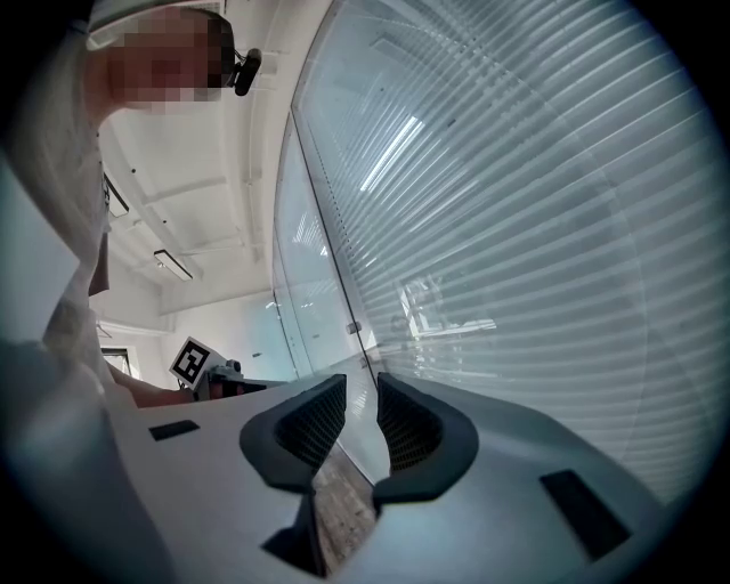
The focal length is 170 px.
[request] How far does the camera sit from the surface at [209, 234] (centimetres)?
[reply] 262.6 centimetres, roughly.
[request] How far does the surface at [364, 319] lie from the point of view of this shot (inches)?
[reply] Somewhere near 19.5 inches.
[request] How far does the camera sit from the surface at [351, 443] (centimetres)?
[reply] About 99.5 centimetres.
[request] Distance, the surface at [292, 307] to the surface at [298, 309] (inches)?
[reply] Estimated: 8.8 inches.
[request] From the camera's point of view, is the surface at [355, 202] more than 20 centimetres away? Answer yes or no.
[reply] yes
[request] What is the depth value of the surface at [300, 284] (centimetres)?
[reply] 105.6 centimetres, roughly.
